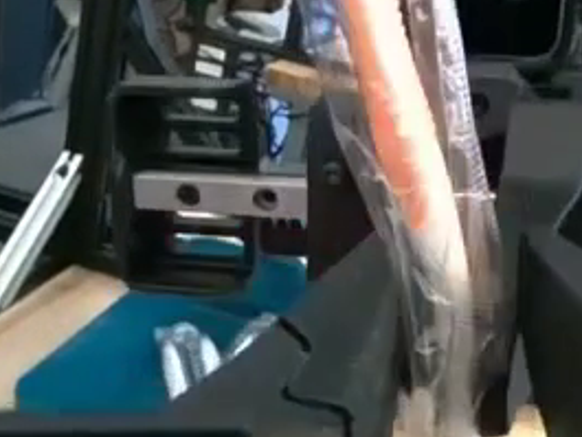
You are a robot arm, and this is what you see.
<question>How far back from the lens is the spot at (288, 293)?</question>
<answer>63 cm</answer>
